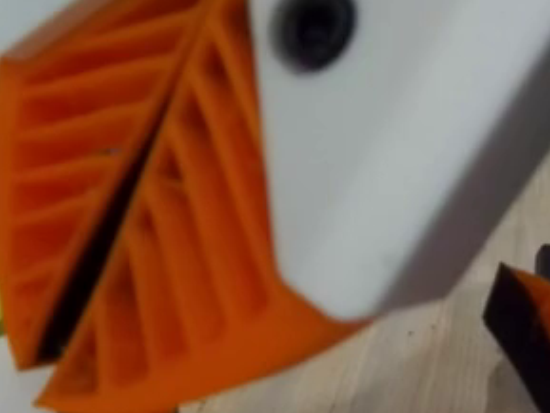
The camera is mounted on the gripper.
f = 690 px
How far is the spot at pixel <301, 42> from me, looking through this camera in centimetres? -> 10.0 centimeters.
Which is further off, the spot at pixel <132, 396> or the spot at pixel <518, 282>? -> The spot at pixel <518, 282>.
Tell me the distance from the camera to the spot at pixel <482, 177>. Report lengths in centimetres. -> 9.4 centimeters.
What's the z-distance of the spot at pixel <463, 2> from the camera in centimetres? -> 8.8 centimeters.
